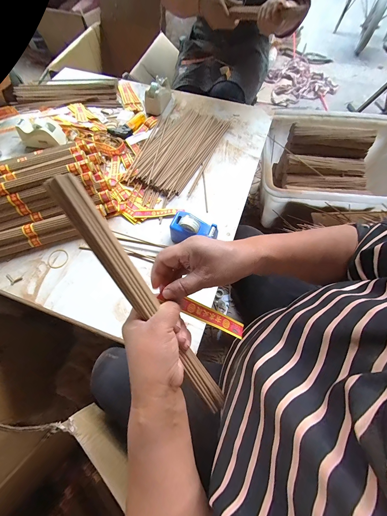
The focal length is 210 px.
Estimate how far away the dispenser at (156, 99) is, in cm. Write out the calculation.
Edges: (157, 77), (157, 116)
Physical size ≈ 12.6 cm
Apparent size = 116 - 77 = 39 px
Distance = focal length * physical size / apparent size = 210 * 12.6 / 39 = 67.8 cm
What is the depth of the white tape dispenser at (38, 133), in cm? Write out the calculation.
Edges: (18, 134), (63, 132)
Physical size ≈ 12.9 cm
Apparent size = sqrt((63 - 18)^2 + (134 - 132)^2) = 45 px
Distance = focal length * physical size / apparent size = 210 * 12.9 / 45 = 60.2 cm
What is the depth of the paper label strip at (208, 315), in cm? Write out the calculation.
Edges: (181, 303), (242, 332)
Physical size ≈ 8.7 cm
Apparent size = sqrt((242 - 181)^2 + (332 - 303)^2) = 68 px
Distance = focal length * physical size / apparent size = 210 * 8.7 / 68 = 26.9 cm
